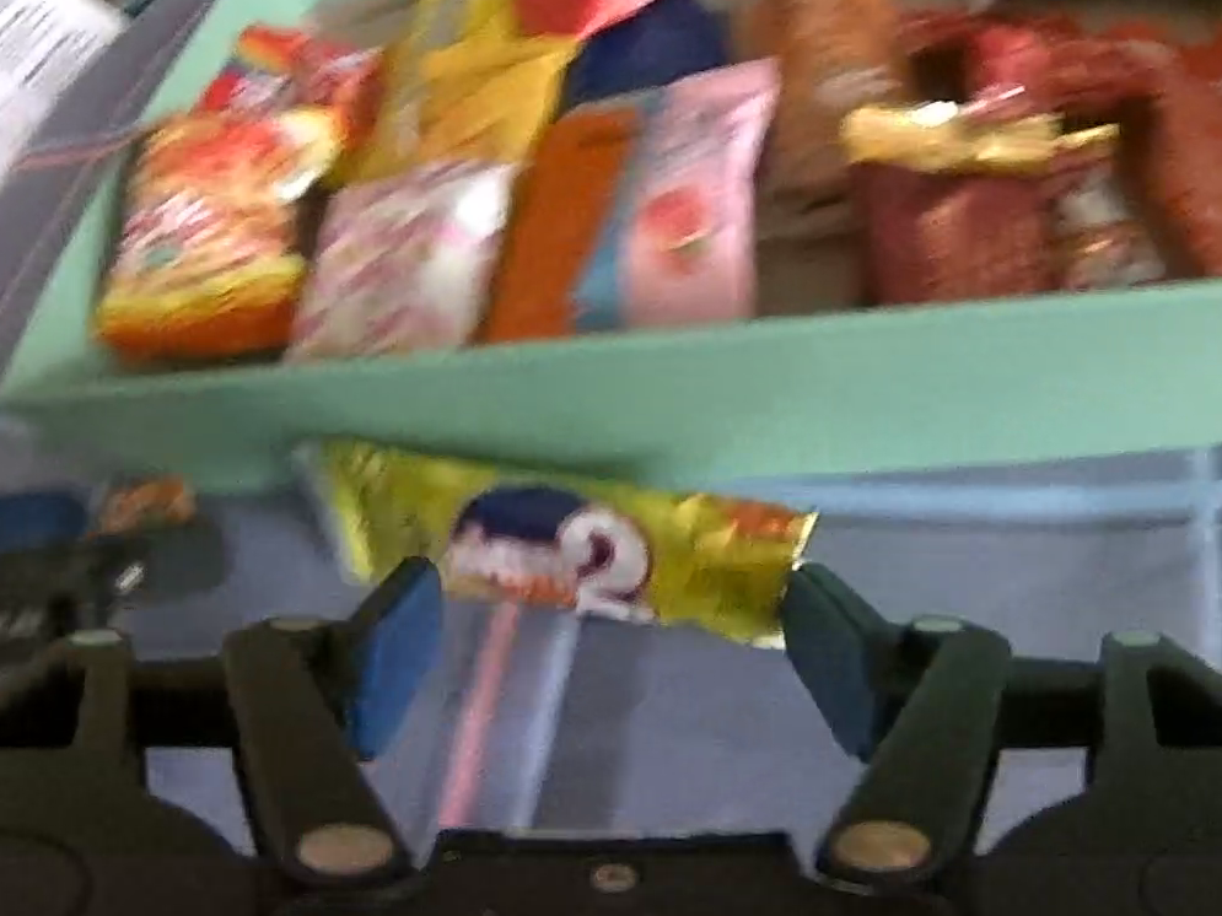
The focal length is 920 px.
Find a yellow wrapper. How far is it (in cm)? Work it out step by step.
Pixel: (613, 549)
Edges: (537, 606), (558, 475)
Size in pixels = √((558 − 537)² + (606 − 475)²) = 133 px
Actual size ≈ 2.7 cm
Depth = focal length × actual size / size in pixels = 920 × 2.7 / 133 = 18.7 cm
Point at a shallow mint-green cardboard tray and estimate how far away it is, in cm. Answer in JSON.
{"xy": [1200, 361], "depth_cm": 14.3}
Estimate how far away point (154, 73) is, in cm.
45.1
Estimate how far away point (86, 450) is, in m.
0.242
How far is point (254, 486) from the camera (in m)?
0.243
